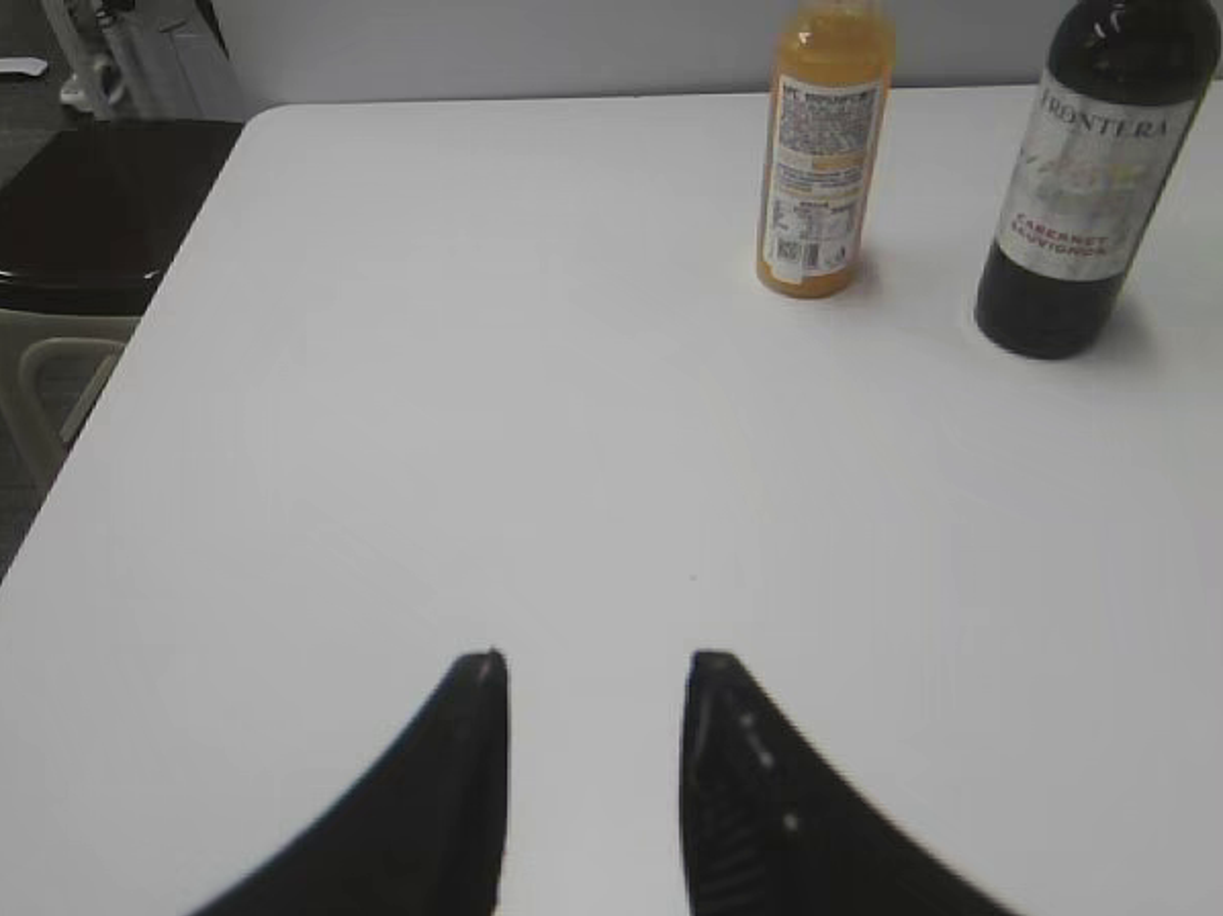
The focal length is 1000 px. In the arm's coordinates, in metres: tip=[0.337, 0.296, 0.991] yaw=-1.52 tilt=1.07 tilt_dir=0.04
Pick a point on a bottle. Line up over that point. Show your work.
Bottle: pixel (1129, 66)
Going straight down, the gripper lands: below the picture
Error right in the picture: about 0.186 m
Error up in the picture: about 0.274 m
Picture right, in the arm's axes = (cos(yaw), sin(yaw)) = (cos(-1.52), sin(-1.52)) = (0.051, -0.999)
Picture up, in the arm's axes = (-sin(yaw), cos(yaw)) = (0.999, 0.051)
Move = error right * picture right + error up * picture up = 0.186 * (0.051, -0.999) + 0.274 * (0.999, 0.051) = (0.283, -0.172) m
Goal = tip + move = (0.337, 0.296) + (0.283, -0.172) = (0.620, 0.124) m
Length of the move = sqrt(0.283^2 + (-0.172)^2) = 0.331 m
Lined up already (within 0.02 m)? 0.331 >= 0.02, so no
